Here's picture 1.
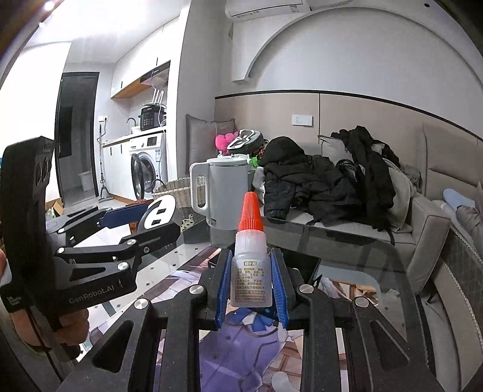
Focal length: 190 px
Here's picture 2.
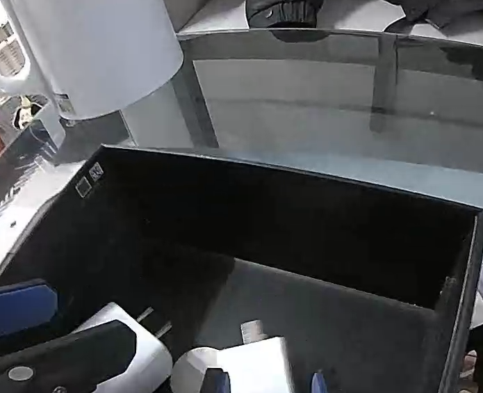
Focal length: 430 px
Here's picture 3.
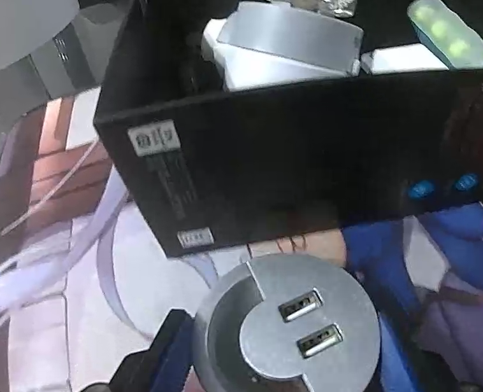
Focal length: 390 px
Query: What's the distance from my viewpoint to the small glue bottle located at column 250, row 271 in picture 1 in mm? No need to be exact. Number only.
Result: 106
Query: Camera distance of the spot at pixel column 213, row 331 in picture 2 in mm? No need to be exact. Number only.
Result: 183
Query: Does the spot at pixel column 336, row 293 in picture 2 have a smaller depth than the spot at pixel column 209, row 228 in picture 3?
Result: No.
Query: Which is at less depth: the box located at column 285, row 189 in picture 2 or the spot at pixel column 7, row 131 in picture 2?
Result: box located at column 285, row 189 in picture 2
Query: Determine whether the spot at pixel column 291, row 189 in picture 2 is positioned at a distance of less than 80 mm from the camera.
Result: No.
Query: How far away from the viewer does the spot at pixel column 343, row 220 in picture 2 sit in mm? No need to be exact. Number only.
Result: 156
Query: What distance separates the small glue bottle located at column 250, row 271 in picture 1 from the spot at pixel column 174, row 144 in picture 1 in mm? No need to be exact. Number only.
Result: 1461
